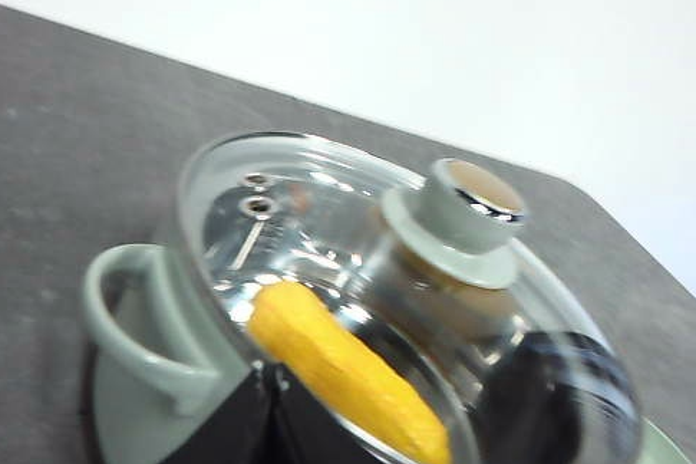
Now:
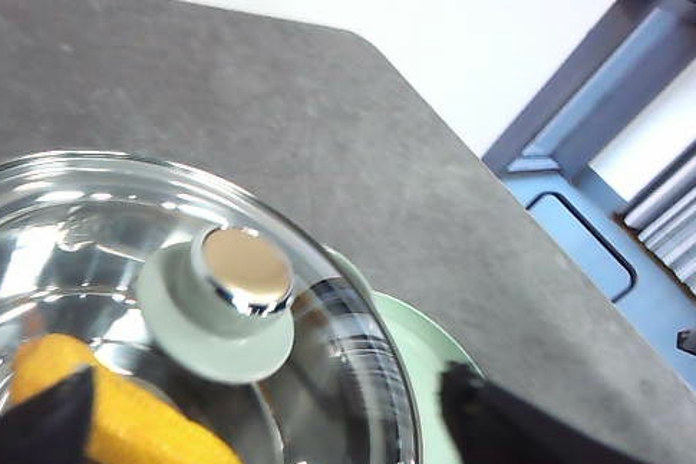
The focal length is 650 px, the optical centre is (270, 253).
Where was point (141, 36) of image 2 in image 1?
[367, 147]
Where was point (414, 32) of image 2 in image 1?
[631, 189]
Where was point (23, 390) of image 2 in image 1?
[263, 307]
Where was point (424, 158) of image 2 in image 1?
[641, 293]
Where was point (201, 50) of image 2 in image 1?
[418, 166]
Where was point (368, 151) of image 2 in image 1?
[579, 273]
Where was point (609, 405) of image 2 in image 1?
out of view
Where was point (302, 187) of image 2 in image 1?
hidden
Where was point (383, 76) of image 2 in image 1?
[597, 220]
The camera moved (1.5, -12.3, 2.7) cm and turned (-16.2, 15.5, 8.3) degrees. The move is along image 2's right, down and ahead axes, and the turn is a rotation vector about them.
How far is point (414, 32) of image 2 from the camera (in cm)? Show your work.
Same point in image 1: (631, 189)
Lens distortion: small
Without the rotation = (631, 189) rotated by (16.2, -15.5, -8.3) degrees = (419, -30)
Disparity in y = -30 - 32 = -62 px
Pixels from centre = -30 - 253 = -283 px
Depth = (focal length · move down - pixels from centre · move ahead) / disparity = (650 · (-12.3) - (-283) · 2.7) / (-62) = (-7995 - (-764.1)) / (-62) = -7230.9 / (-62) = 116.6 cm
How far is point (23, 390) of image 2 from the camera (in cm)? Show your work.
Same point in image 1: (263, 307)
Lens distortion: small
Without the rotation = (263, 307) rotated by (16.2, -15.5, -8.3) degrees = (74, 133)
Disparity in y = 133 - 390 = -257 px
Pixels from centre = 133 - 253 = -120 px
Depth = (focal length · move down - pixels from centre · move ahead) / disparity = (650 · (-12.3) - (-120) · 2.7) / (-257) = (-7995 - (-324)) / (-257) = -7671 / (-257) = 29.8 cm
